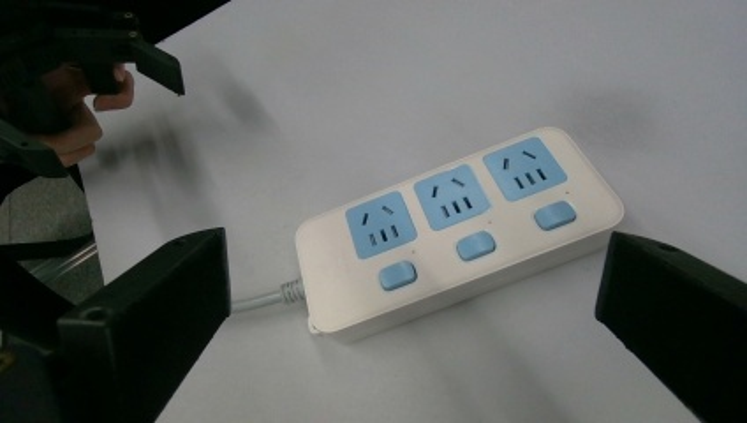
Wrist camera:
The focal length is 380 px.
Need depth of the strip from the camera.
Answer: 20.0 cm
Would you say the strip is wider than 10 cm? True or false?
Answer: false
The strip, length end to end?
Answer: 19.5 cm
